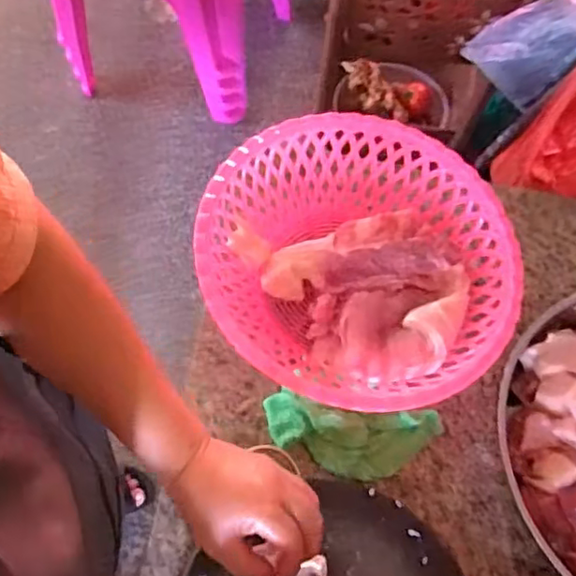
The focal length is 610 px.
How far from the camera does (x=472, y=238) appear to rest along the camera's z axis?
65.7 cm

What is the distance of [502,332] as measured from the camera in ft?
1.930

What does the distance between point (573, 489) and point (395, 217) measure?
298 mm

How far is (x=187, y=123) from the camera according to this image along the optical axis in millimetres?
1584

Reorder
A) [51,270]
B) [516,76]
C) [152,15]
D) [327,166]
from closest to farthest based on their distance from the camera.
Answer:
1. [51,270]
2. [327,166]
3. [516,76]
4. [152,15]

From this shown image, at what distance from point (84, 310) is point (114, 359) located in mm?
44

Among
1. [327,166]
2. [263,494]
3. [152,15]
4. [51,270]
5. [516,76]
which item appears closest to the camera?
[51,270]

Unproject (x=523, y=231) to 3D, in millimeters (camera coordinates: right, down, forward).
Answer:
(265, -67, 737)

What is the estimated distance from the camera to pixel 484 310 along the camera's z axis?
2.037ft

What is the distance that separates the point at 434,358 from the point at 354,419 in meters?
0.097

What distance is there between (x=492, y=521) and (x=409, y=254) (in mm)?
266

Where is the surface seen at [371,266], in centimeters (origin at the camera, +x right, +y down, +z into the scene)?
(8.1, -2.3, 62.6)

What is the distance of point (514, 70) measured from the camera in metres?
0.843

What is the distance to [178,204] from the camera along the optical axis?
1.509m

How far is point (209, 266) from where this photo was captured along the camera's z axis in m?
0.570

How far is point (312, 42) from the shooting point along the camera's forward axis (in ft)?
5.443

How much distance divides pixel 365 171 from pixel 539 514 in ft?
1.224

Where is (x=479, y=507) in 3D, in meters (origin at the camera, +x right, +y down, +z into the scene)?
(0.180, 0.210, 0.630)

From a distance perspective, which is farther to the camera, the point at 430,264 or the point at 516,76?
the point at 516,76

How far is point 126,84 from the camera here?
1605mm

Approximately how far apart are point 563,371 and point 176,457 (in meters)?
0.372

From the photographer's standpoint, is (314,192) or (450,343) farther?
(314,192)

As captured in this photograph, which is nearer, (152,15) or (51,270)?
(51,270)
